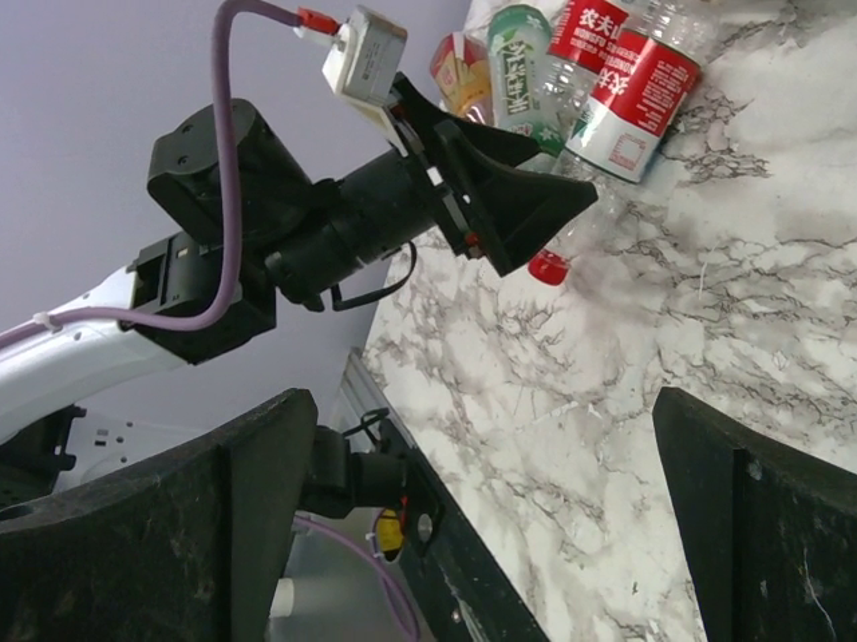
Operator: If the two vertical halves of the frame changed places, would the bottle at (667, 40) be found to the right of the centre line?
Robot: no
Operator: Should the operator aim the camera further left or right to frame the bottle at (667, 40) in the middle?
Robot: right
